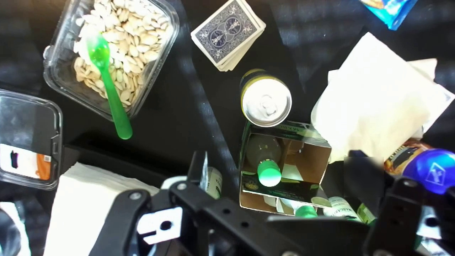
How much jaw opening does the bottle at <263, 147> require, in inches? About 1.7 inches, judging by the image.
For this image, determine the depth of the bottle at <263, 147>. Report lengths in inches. Around 13.6 inches.
